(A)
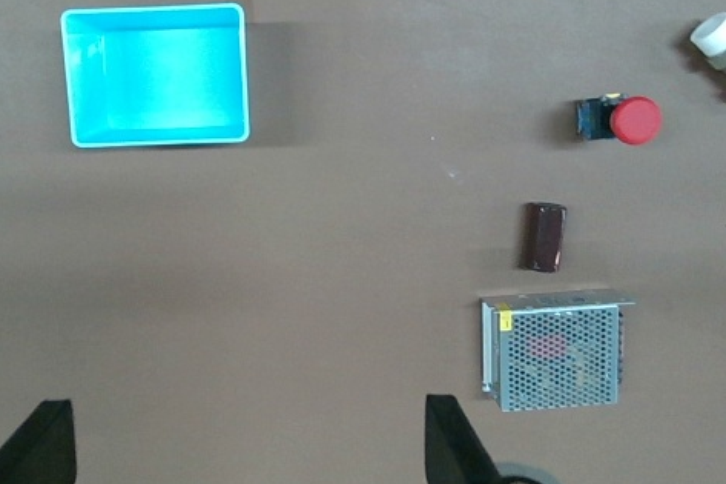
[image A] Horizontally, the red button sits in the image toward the right.
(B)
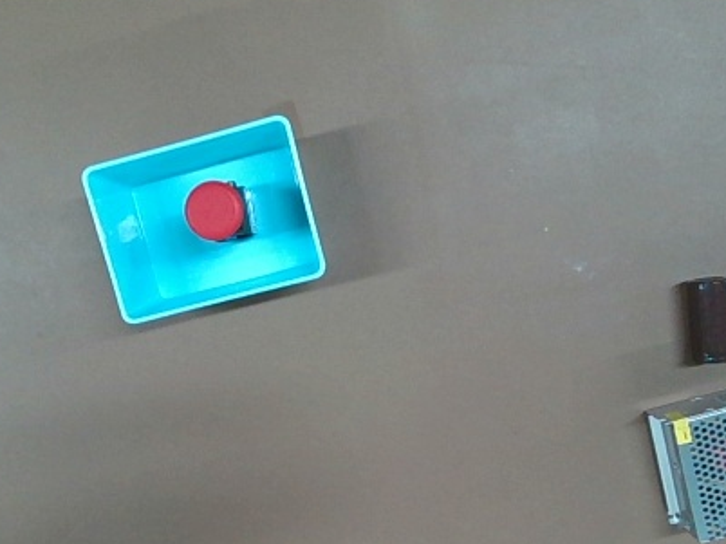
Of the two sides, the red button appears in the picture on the left.
